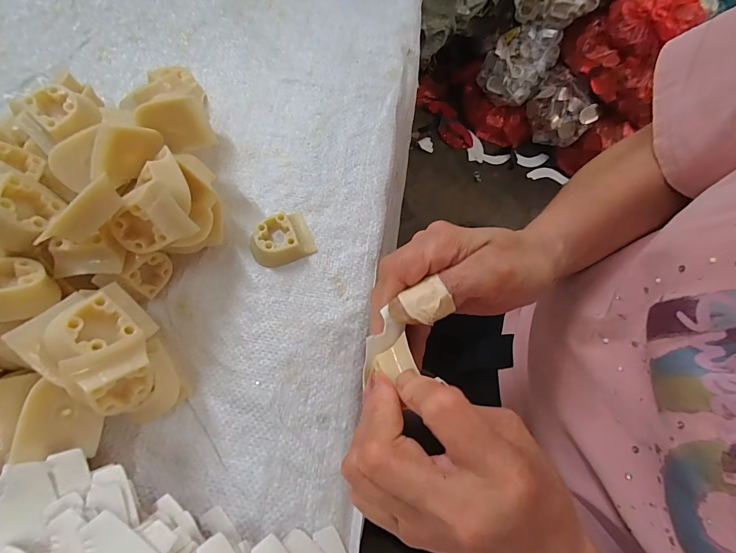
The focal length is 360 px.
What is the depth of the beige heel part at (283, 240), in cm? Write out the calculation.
Opposite edges: (250, 251), (308, 228)
True size ≈ 4.8 cm
Size in the image = √((308 - 250)² + (251 - 228)²) = 62 px
Distance from the camera = focal length × true size / size in the image = 360 × 4.8 / 62 = 27.9 cm
